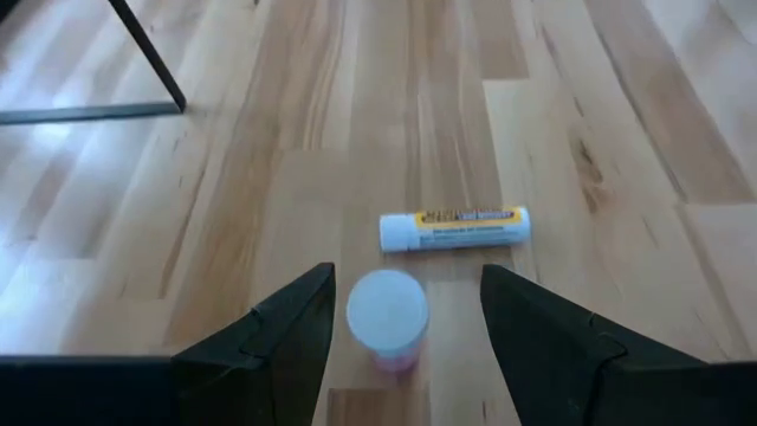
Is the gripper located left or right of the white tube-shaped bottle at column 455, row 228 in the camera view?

left

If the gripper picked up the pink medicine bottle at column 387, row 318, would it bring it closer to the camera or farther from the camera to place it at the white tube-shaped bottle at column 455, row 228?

farther

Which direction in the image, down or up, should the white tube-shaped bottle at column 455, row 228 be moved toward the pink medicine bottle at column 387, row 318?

down

